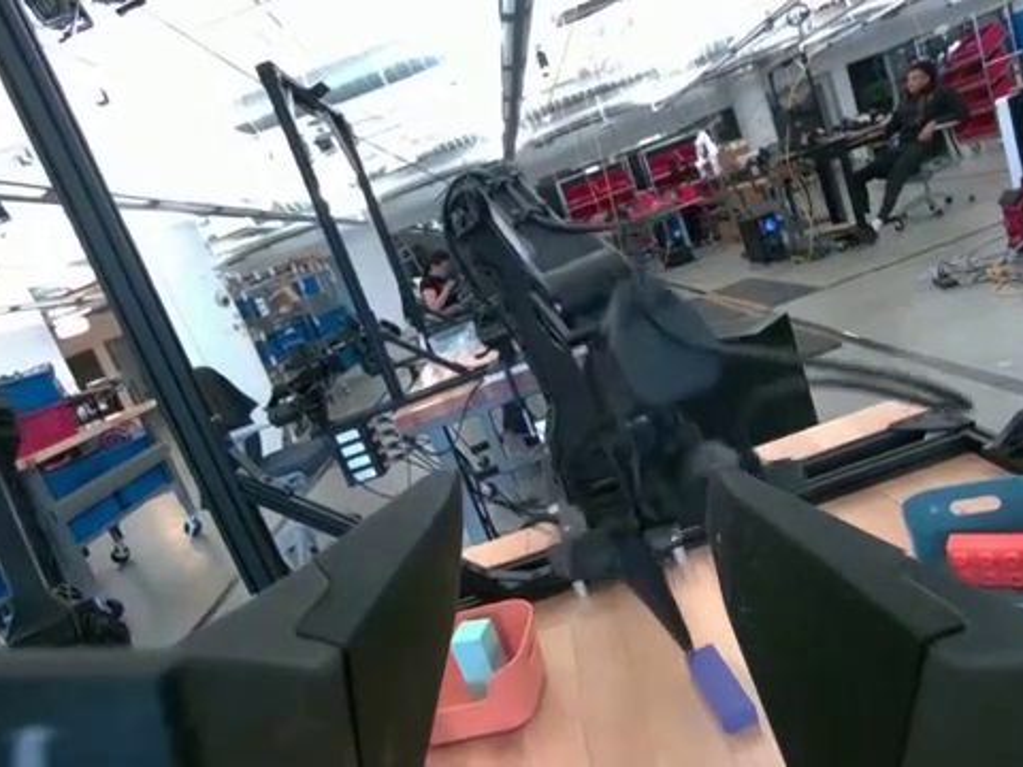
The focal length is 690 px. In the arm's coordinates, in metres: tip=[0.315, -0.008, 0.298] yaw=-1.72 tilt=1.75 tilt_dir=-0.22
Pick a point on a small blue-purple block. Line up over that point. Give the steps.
Small blue-purple block: pixel (719, 687)
Spot straight below the gripper: below the image
Gap right in the image ~ 0.026 m
Gap up in the image ~ 0.341 m
Image right, in the arm's axes = (cos(yaw), sin(yaw)) = (cos(-1.72), sin(-1.72)) = (-0.149, -0.989)
Image up, in the arm's axes = (-sin(yaw), cos(yaw)) = (0.989, -0.149)
Move = gap right * image right + gap up * image up = 0.026 * (-0.149, -0.989) + 0.341 * (0.989, -0.149) = (0.333, -0.077) m
New position = tip + move = (0.315, -0.008) + (0.333, -0.077) = (0.648, -0.085) m
Length of the move = sqrt(0.333**2 + (-0.077)**2) = 0.342 m
Already lined up (within 0.02 m)? 0.342 >= 0.02, so no
